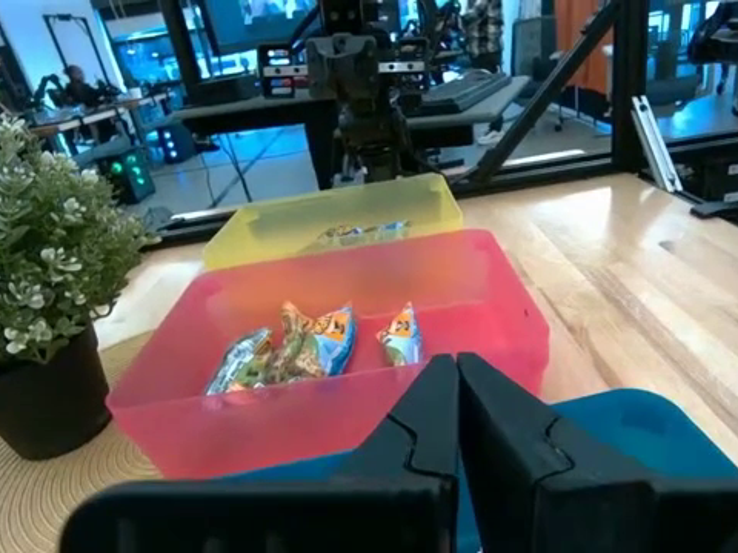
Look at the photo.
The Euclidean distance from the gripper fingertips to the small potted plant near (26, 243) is 307 mm.
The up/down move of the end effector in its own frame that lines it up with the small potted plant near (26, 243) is 24 mm down.
